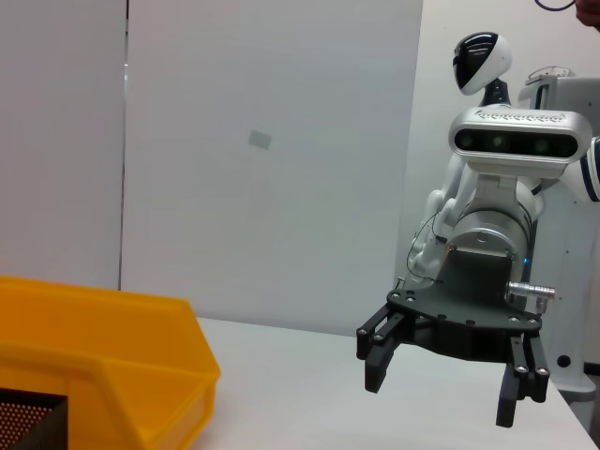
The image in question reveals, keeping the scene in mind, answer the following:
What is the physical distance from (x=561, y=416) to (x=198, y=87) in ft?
1.970

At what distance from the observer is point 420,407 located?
0.601 metres

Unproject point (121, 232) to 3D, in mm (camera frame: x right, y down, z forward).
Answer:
(-252, 8, 840)

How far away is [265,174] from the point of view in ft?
2.624

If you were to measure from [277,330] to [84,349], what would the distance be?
0.335 metres

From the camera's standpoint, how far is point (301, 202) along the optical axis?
79.9cm

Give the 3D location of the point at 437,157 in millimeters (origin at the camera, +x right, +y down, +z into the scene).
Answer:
(597, -289, 2381)

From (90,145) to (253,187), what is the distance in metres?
0.220

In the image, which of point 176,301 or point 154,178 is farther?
point 154,178

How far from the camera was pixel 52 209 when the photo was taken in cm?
67.5

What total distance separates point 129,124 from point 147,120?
0.088 feet

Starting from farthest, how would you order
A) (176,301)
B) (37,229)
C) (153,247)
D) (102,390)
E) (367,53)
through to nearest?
1. (153,247)
2. (367,53)
3. (37,229)
4. (176,301)
5. (102,390)

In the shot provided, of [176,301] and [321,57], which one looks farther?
[321,57]

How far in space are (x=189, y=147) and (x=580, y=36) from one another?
6.603 feet

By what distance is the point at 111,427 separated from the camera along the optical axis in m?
0.370

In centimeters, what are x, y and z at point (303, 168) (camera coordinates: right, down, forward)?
(1.4, -8.2, 79.2)

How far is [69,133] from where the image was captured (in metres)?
0.691

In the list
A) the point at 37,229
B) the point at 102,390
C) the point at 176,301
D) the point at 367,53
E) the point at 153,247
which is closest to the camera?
the point at 102,390

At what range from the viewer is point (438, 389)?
0.647 meters

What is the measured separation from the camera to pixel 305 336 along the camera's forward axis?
2.573 ft

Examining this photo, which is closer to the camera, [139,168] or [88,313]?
[88,313]

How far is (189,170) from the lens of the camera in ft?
2.666

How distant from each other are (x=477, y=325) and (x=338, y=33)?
51.5cm
